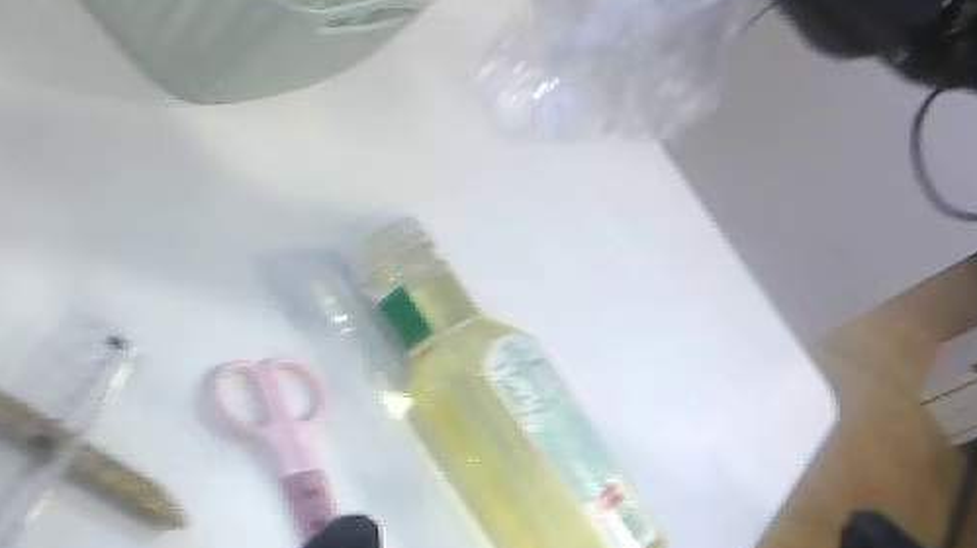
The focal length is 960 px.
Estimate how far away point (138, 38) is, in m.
0.433
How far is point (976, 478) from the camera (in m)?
2.695
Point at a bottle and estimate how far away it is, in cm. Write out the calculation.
Pixel: (527, 464)
Endpoints: (430, 455), (556, 375)
Apparent size = √((556 − 430)² + (455 − 375)²) = 149 px
Real size ≈ 7.1 cm
Distance = focal length × real size / apparent size = 960 × 7.1 / 149 = 45.7 cm
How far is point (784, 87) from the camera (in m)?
1.159
